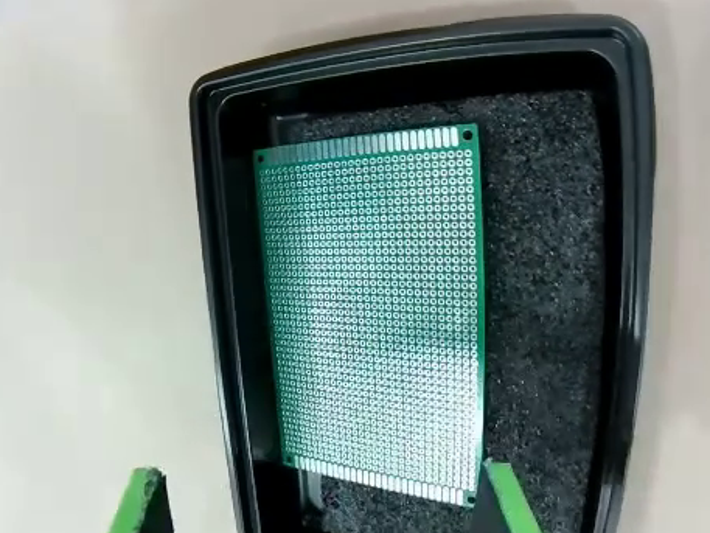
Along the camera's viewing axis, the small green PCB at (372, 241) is 7in out.
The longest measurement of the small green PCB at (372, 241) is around 5in.
